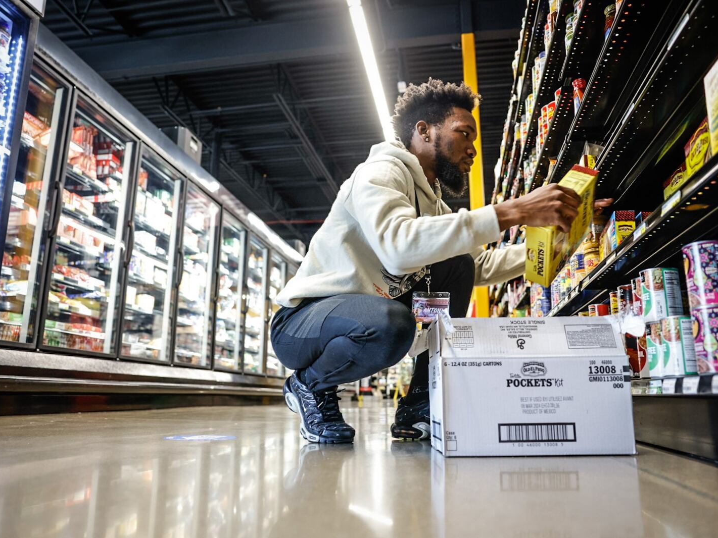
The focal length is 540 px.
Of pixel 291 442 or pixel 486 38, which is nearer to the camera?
pixel 291 442

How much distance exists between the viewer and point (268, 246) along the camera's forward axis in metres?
8.63

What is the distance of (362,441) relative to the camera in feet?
6.84

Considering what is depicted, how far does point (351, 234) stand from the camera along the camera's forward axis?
6.62ft

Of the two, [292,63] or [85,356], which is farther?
[292,63]

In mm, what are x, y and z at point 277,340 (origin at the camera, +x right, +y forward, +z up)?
(-321, 2155, -283)

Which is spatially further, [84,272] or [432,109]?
[84,272]

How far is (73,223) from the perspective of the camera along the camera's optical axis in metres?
4.40

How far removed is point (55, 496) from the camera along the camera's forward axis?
987 mm

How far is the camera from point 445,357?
160 centimetres

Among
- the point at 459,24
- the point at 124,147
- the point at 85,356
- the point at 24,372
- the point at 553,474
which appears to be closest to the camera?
the point at 553,474

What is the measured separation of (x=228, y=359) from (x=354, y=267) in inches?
236

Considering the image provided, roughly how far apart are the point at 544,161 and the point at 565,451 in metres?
2.02

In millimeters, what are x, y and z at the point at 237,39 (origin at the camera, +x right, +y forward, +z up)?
(-1566, 7048, 2970)

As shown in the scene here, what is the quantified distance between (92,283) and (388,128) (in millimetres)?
4467

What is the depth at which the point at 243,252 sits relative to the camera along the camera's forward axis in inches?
305

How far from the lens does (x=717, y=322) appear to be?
141cm

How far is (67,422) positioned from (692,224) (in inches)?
125

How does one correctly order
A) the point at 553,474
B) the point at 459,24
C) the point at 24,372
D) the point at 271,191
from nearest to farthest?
the point at 553,474
the point at 24,372
the point at 459,24
the point at 271,191

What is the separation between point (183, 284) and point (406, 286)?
181 inches

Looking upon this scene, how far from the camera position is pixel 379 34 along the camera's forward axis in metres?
6.61

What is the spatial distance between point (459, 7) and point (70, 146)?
16.0ft

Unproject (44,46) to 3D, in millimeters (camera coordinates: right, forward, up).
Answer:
(-2143, 3729, 1516)
